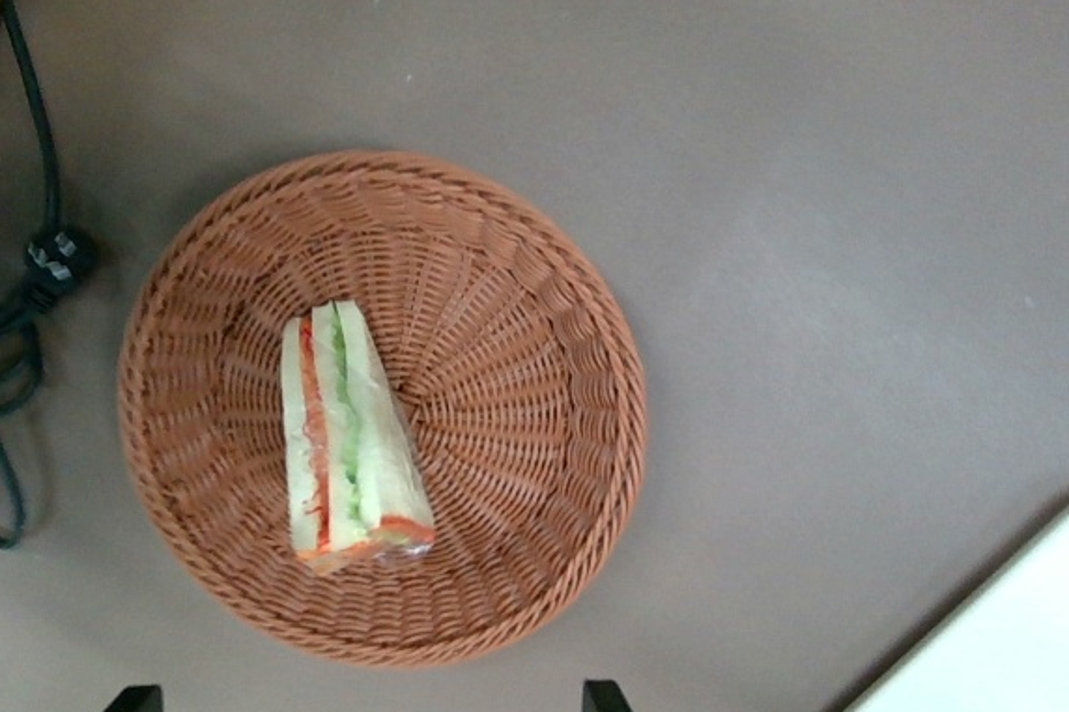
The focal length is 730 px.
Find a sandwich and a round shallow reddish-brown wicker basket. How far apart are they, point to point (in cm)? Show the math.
Sandwich: pixel (356, 494), depth ≈ 34.4 cm
Round shallow reddish-brown wicker basket: pixel (501, 335), depth ≈ 42.1 cm
Difference in the image plane ≈ 11.0 cm
Depth difference = 42.1 − 34.4 = 7.7 cm
Distance = √(difference in the image plane² + depth difference²) = √(11.0² + 7.7²) = 13.4 cm
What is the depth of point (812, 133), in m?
0.39
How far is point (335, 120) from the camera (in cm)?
41.3
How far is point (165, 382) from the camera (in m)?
0.42
